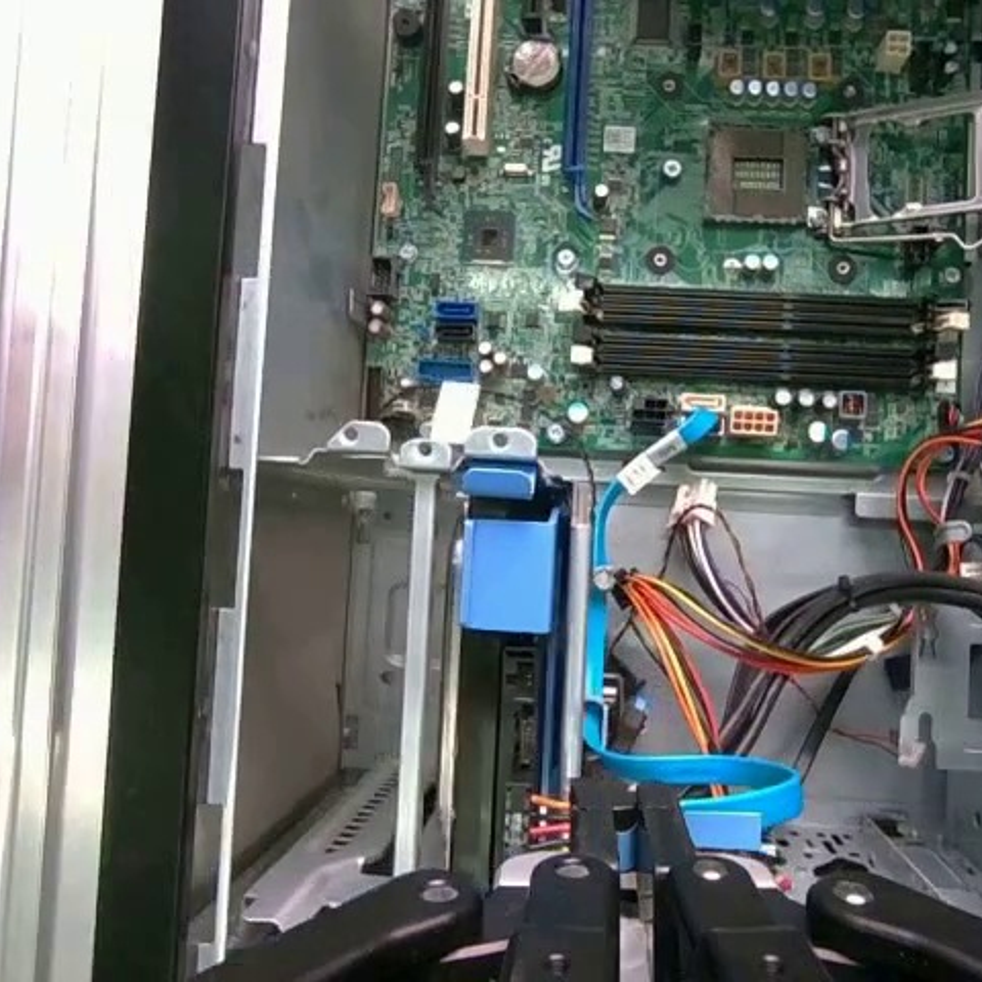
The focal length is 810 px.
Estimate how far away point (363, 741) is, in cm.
34.3
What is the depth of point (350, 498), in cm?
34.0
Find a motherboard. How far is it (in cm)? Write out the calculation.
Position in the image: (614, 179)
Opposite edges: (377, 213), (955, 236)
Apparent size = √((955 − 377)² + (236 − 213)²) = 578 px
Real size ≈ 23.2 cm
Distance = focal length × real size / apparent size = 810 × 23.2 / 578 = 32.5 cm
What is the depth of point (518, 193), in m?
0.34
